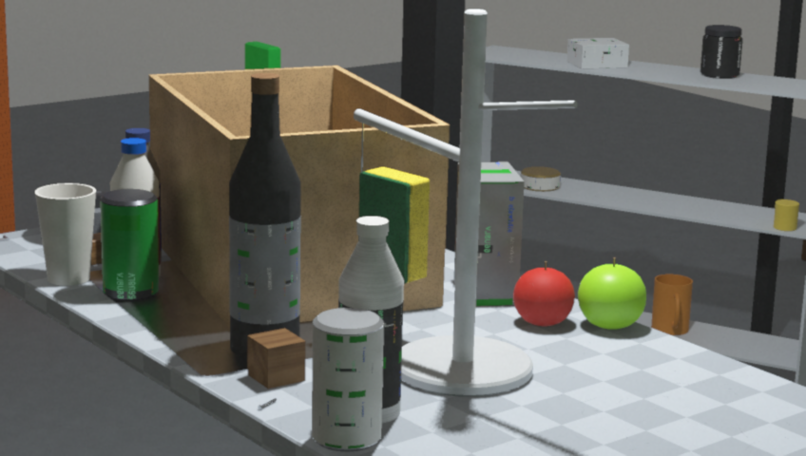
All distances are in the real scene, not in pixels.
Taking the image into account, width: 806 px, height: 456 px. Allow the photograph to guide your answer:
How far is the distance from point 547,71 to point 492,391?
241.55 inches

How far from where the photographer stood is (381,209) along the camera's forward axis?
68.20 inches

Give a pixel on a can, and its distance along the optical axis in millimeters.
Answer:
[129,244], 1855 millimeters

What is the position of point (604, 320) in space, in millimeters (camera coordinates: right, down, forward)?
(229, 105, 1805)

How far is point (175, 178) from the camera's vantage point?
78.02 inches

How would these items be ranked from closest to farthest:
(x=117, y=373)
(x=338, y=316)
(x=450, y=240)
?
(x=338, y=316) → (x=450, y=240) → (x=117, y=373)

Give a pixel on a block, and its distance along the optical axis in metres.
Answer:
(277,358), 1.630 metres

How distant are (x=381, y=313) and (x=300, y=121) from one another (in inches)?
26.95

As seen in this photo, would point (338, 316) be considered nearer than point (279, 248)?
Yes

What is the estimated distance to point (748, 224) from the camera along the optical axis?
3.156m

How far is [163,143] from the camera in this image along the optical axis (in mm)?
2023

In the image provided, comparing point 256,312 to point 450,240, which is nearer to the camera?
point 256,312

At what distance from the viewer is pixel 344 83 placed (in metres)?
2.118

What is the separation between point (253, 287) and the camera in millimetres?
1687

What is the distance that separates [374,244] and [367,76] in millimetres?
5960

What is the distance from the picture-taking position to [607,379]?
1.682 meters

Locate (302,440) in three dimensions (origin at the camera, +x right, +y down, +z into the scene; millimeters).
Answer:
(-95, 201, 1512)

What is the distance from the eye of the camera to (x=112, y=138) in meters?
6.113

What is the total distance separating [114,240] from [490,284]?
444 mm
